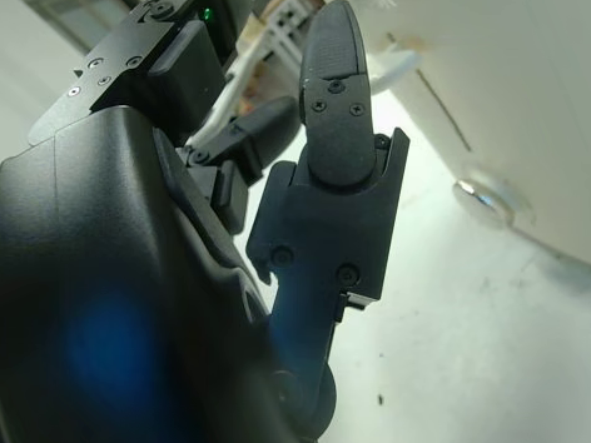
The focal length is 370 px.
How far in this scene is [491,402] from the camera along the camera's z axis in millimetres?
127

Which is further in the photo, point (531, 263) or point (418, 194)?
point (418, 194)

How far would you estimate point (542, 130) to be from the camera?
9.9 cm

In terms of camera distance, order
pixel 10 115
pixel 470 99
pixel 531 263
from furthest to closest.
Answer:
pixel 10 115
pixel 531 263
pixel 470 99

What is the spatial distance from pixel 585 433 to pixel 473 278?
0.067m

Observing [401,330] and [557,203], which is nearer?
[557,203]

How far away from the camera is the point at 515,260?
155 mm

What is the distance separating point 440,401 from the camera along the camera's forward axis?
0.139 metres

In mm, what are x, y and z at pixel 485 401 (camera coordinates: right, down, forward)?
(62, 59, 129)

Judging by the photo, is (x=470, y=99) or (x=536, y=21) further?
(x=470, y=99)

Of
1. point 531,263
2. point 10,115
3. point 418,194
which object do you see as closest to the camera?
point 531,263

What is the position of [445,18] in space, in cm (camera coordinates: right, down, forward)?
(3.6, -4.9, 9.0)

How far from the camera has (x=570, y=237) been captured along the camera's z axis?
0.413 ft

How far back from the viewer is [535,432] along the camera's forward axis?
11.3cm

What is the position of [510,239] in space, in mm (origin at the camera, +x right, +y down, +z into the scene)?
(89, 7, 162)

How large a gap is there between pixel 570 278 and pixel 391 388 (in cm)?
7.7

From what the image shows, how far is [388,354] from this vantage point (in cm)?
16.9

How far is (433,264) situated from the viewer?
0.605ft

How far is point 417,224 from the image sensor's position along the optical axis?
0.706ft

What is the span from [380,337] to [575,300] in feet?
0.253

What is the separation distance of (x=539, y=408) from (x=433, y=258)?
0.262 ft

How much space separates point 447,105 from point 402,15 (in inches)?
1.30

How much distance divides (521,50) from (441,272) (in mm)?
113
